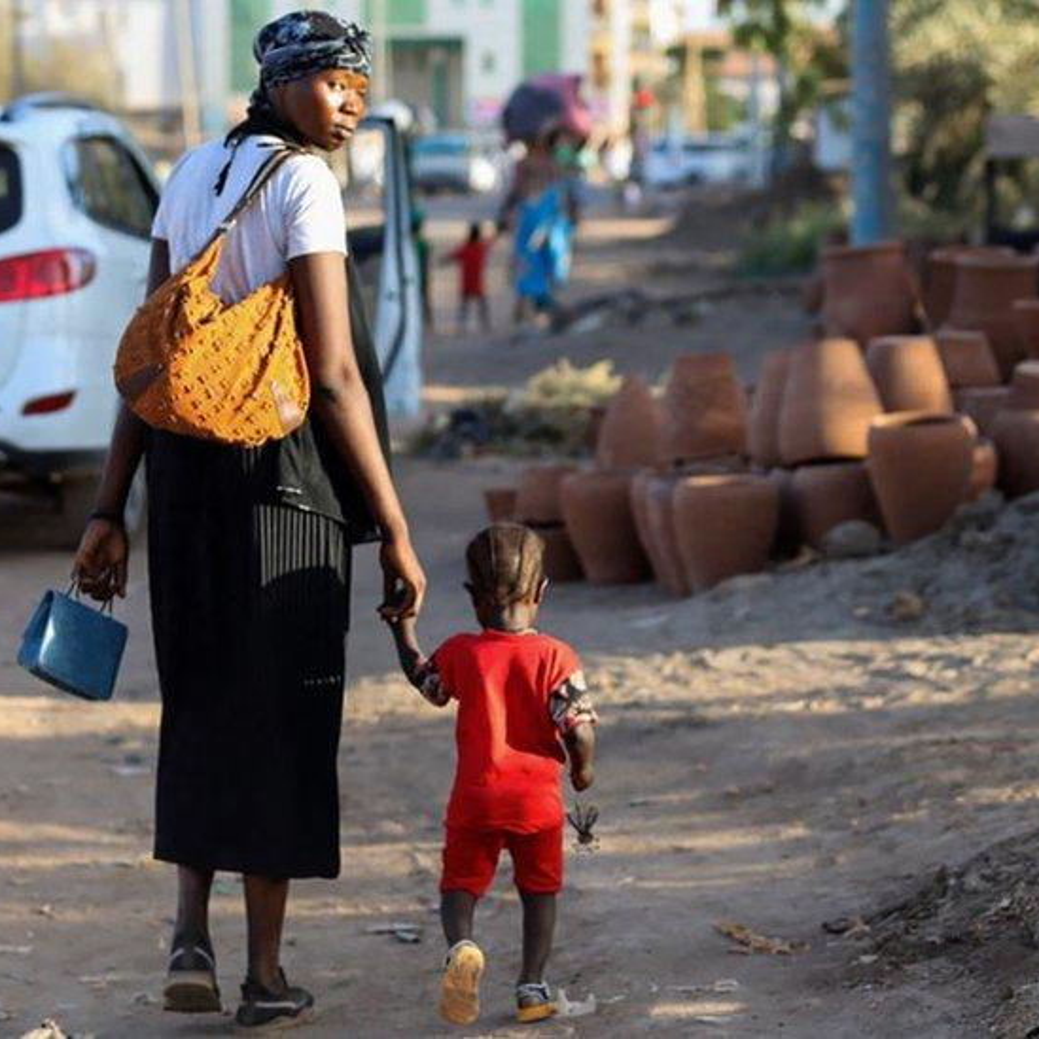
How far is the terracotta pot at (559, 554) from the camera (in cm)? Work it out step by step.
Opposite edges: (546, 523), (568, 583)
Real span ≈ 25.4 cm
Apparent span = √((568 - 546)² + (583 - 523)²) = 64 px
Focal length ≈ 2830 px
Depth = focal length · real span / apparent span = 2830 · 25.4 / 64 = 1123.2 cm
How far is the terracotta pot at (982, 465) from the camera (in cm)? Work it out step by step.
Opposite edges: (983, 438), (979, 500)
Real span ≈ 22.7 cm
Apparent span = √((983 - 979)² + (500 - 438)²) = 62 px
Depth = focal length · real span / apparent span = 2830 · 22.7 / 62 = 1036.1 cm
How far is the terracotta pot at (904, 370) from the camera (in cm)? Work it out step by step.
Opposite edges: (870, 375), (947, 375)
Real span ≈ 29.6 cm
Apparent span = 947 - 870 = 77 px
Depth = focal length · real span / apparent span = 2830 · 29.6 / 77 = 1087.9 cm
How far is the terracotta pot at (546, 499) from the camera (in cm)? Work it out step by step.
Opposite edges: (544, 464), (544, 526)
Real span ≈ 24.7 cm
Apparent span = 526 - 464 = 62 px
Depth = focal length · real span / apparent span = 2830 · 24.7 / 62 = 1127.4 cm
